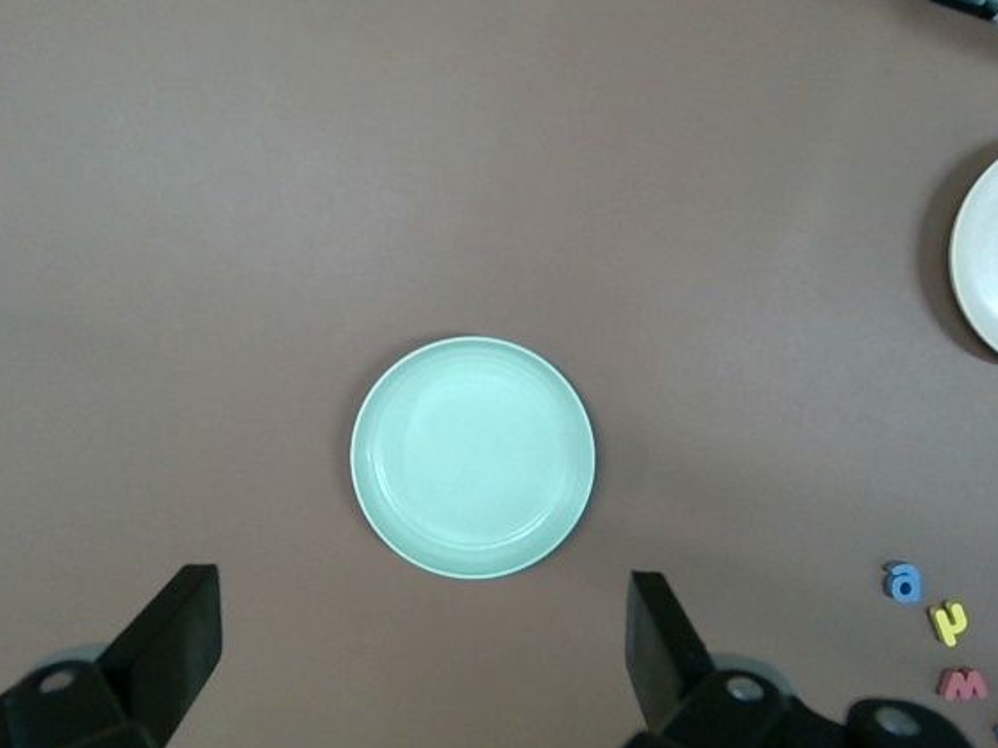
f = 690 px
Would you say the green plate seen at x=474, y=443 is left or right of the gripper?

Right, as far as I can tell.

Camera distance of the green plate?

That's 58.7 cm.

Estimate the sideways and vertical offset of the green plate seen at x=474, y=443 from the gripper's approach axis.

The gripper should go 1.3 cm to the right and 6.0 cm down.

